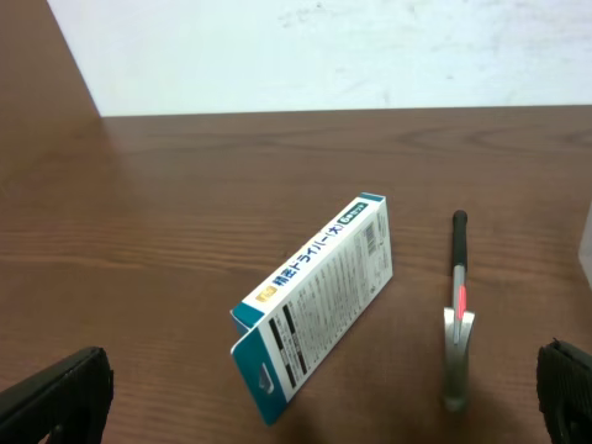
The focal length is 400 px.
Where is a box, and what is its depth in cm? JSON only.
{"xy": [295, 315], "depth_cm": 23.0}
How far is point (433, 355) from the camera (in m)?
0.270
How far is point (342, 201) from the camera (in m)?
0.422
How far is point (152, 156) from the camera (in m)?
0.550
